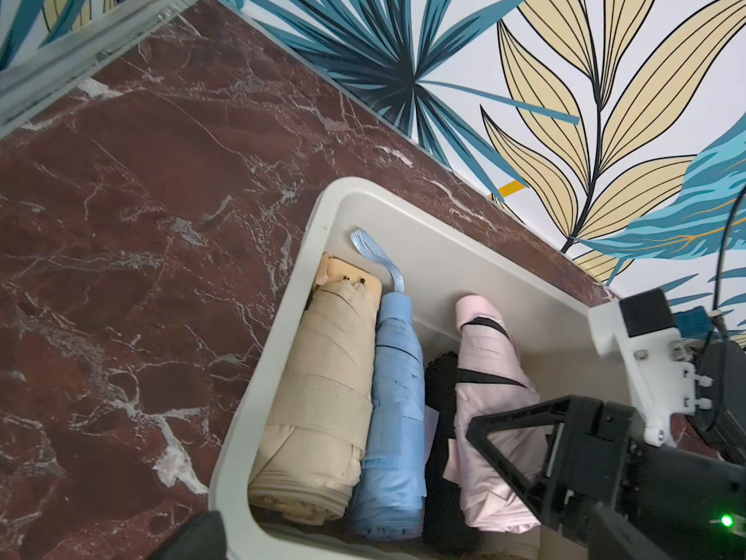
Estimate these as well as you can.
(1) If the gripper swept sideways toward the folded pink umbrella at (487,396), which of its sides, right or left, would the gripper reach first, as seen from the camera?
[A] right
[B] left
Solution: [B]
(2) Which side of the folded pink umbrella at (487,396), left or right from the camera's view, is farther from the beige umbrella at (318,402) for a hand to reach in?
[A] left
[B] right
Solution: [B]
